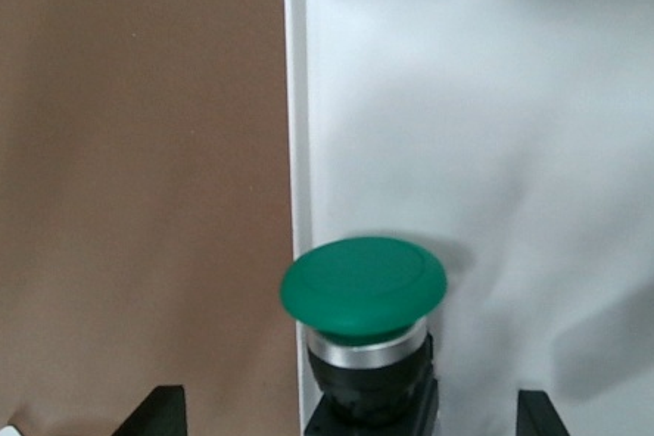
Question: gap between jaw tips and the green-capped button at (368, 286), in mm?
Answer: 47 mm.

